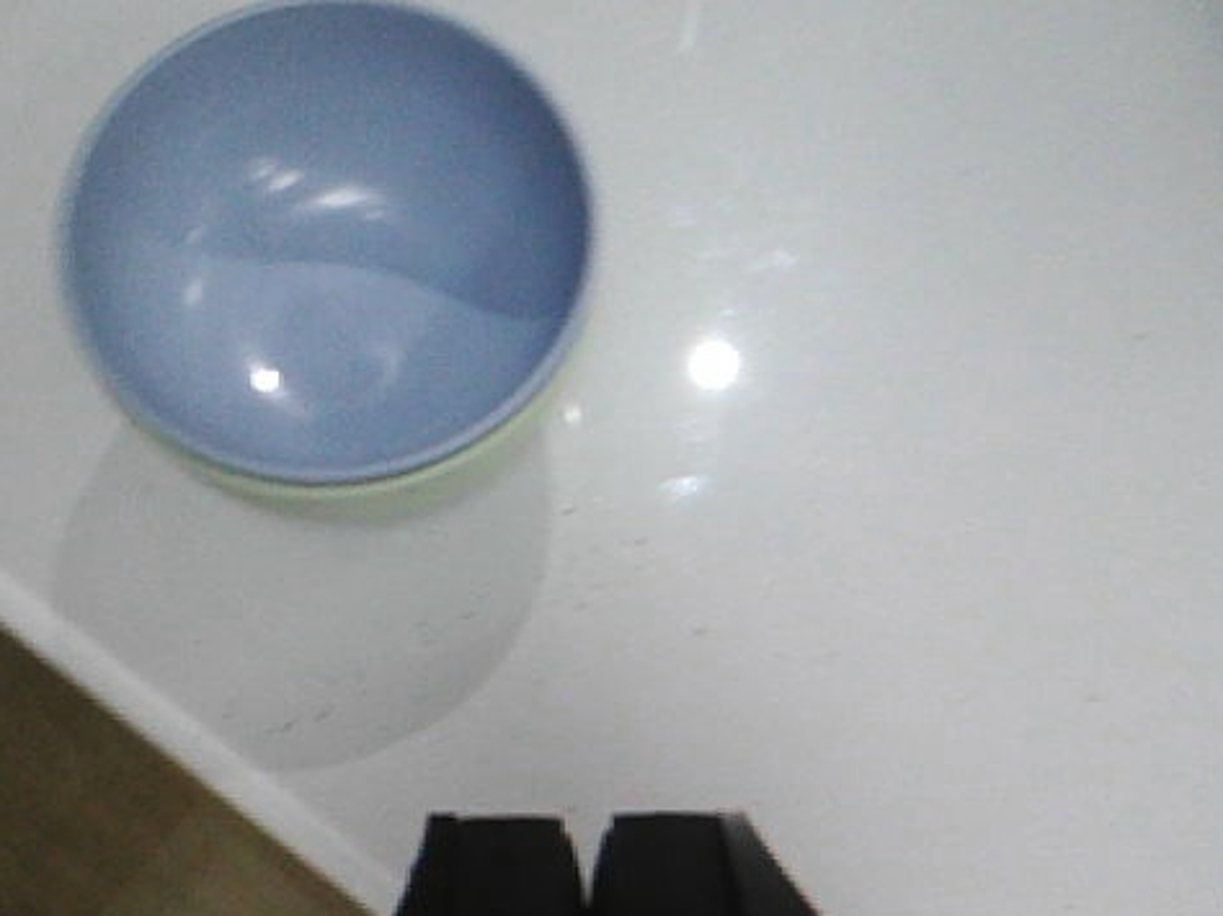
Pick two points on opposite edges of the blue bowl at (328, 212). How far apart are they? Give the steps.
Real span ≈ 13.4 cm
Edge pixels: (65, 242), (589, 242)
Span in pixels = 589 − 65 = 524 px
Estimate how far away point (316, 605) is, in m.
0.363
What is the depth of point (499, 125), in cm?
35.4
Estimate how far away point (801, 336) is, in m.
0.402
